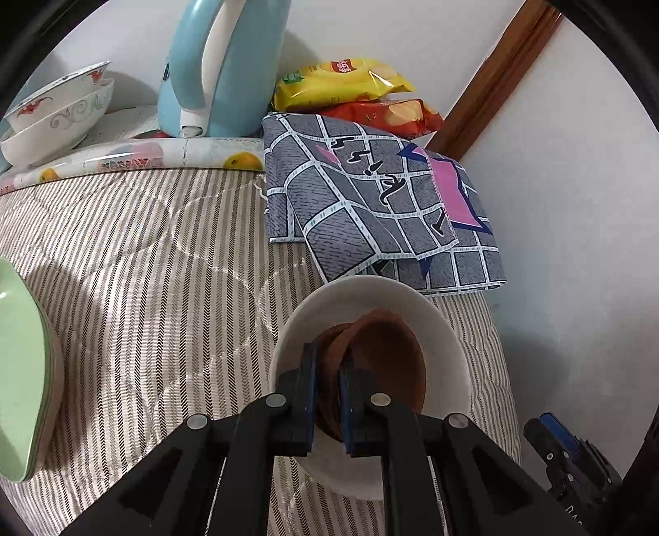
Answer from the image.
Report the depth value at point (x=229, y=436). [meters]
0.064
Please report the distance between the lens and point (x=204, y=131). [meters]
0.205
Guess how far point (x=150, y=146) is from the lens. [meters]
0.172
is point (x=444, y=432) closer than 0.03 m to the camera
no
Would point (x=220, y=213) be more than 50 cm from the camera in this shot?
no
